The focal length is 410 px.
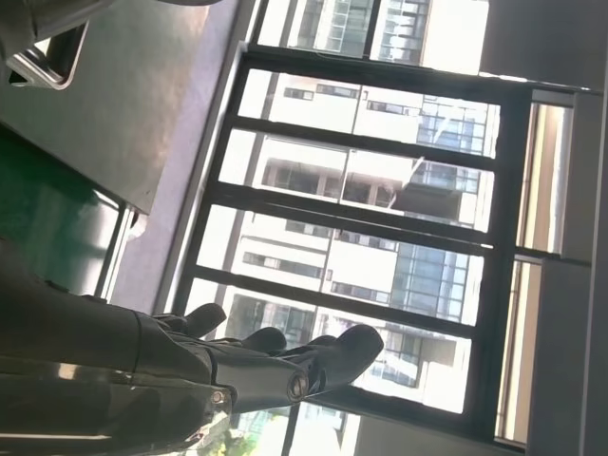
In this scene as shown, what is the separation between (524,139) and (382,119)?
0.900 meters

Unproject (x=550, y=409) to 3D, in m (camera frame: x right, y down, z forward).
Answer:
(1.254, 0.930, 2.166)

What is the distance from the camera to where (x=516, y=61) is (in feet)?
9.122

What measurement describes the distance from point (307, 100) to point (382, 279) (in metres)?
1.358

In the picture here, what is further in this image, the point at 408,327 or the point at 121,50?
the point at 408,327

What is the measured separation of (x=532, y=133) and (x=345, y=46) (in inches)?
54.06

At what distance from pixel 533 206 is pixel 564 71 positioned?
0.907 metres

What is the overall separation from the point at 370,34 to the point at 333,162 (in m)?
0.981

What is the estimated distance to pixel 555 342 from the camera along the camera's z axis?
226.3cm

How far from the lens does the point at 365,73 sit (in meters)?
2.889

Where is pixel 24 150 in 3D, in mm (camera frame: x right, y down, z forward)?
(-324, -90, 447)

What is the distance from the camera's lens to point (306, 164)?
2.826 m

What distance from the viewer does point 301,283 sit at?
8.626ft

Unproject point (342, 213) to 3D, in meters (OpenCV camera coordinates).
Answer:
(0.246, -0.095, 2.707)

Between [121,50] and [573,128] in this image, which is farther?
[573,128]

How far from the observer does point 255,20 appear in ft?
9.653

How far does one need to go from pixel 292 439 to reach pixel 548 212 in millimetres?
2038

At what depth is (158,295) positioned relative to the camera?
7.907 feet

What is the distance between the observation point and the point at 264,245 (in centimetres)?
270.5

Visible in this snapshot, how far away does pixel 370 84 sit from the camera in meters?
2.907
